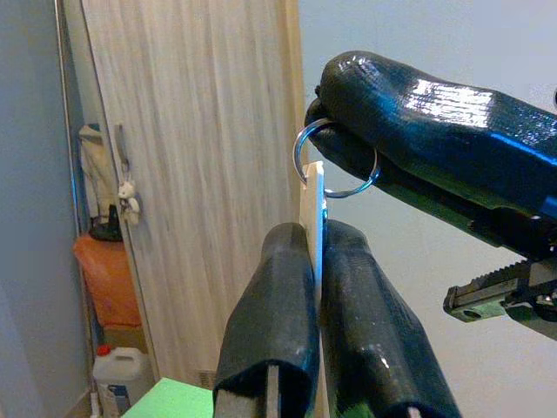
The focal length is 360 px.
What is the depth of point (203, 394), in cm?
59.4
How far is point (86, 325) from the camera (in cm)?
105.5
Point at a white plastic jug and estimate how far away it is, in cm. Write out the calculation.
Location: (123, 374)
Edge pixels: (98, 384), (152, 371)
Size in pixels = sqrt((152 - 98)^2 + (384 - 371)^2) = 56 px
Physical size ≈ 16.3 cm
Distance from the camera = focal length * physical size / size in pixels = 360 * 16.3 / 56 = 104.8 cm
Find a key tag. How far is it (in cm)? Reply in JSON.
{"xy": [314, 195], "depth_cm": 8.7}
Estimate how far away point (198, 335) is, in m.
0.935
